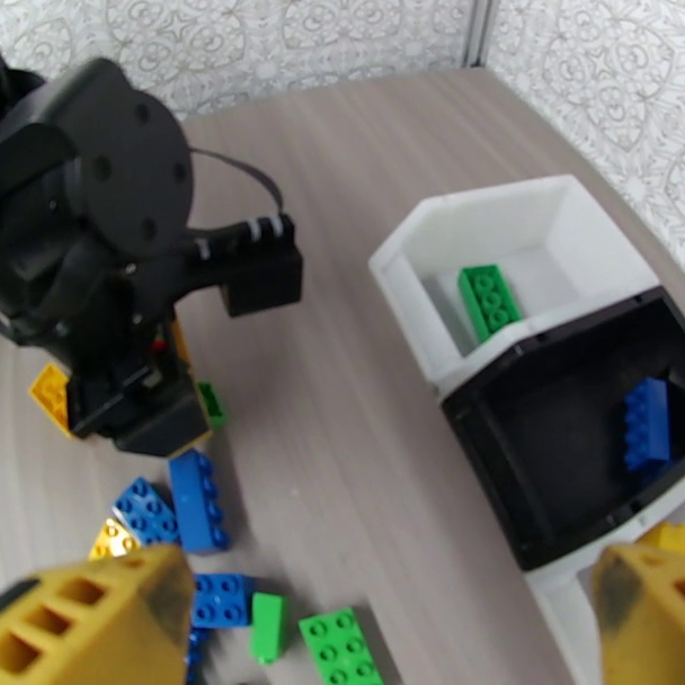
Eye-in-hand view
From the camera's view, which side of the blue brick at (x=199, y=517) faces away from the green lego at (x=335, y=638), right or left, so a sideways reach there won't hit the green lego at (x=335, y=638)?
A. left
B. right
A. left
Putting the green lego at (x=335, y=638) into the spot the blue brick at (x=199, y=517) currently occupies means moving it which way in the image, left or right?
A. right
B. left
B. left
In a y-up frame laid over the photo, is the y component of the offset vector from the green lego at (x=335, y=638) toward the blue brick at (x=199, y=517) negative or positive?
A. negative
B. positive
B. positive
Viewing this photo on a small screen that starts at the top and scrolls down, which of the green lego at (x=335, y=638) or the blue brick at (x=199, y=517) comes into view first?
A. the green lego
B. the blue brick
B. the blue brick
